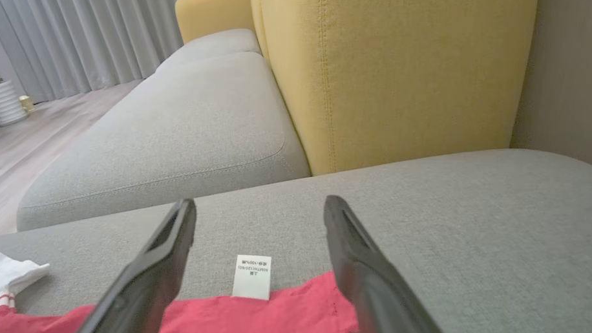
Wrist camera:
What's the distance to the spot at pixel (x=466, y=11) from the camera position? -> 0.419 meters or so.
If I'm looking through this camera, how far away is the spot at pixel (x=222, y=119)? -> That's 0.661 meters.
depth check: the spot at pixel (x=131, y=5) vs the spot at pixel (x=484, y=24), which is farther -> The spot at pixel (x=131, y=5) is the farther one.
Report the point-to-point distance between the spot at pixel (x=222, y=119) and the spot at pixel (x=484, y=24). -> That's roughly 0.458 meters.
